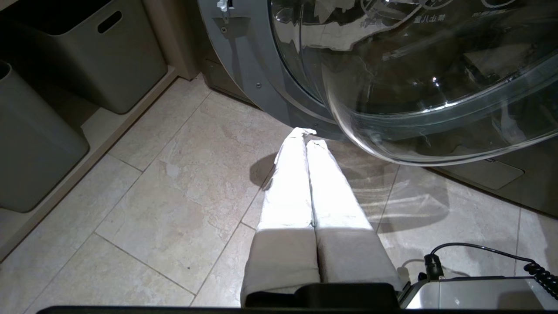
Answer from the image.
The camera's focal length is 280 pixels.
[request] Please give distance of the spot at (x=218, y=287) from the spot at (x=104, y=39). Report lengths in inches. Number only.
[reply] 28.7
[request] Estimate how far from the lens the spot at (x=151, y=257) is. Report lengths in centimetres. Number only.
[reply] 75.9
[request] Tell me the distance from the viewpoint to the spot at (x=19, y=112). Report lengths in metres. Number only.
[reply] 0.640
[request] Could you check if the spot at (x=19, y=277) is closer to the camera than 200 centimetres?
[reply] yes
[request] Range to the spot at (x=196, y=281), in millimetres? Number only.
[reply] 728
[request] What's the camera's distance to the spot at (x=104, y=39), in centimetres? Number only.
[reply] 76.9
